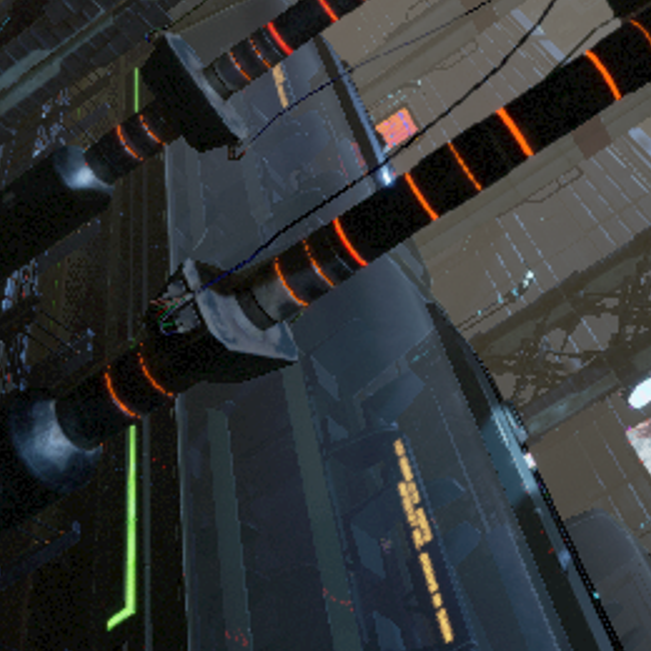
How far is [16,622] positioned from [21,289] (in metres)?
3.79

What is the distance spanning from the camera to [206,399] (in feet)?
35.9

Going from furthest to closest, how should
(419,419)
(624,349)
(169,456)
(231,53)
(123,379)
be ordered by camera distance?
(419,419)
(624,349)
(169,456)
(231,53)
(123,379)

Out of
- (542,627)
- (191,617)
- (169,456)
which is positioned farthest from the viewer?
(169,456)

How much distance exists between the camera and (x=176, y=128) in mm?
5673

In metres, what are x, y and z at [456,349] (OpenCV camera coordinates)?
(1.46, 0.20, 8.76)

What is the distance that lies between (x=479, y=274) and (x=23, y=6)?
32.6 meters

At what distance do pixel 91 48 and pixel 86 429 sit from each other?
891 cm

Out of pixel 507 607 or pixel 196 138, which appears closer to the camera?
pixel 196 138

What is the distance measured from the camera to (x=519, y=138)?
3.40 metres

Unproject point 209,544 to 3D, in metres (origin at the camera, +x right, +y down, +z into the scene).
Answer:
(-1.15, 2.15, 8.86)

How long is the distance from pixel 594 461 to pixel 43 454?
102 feet

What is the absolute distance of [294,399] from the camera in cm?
858

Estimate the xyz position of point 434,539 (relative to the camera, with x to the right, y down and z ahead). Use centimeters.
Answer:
(91, 164, 672)

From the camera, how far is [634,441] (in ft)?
105

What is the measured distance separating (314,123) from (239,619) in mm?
9802

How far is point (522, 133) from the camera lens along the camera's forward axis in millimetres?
3380

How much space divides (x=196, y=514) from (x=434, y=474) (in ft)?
39.0

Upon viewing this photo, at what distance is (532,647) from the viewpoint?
8.11m

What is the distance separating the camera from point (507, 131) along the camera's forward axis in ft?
11.1

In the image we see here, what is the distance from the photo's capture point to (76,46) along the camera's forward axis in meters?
11.3

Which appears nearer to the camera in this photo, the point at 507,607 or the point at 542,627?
the point at 542,627
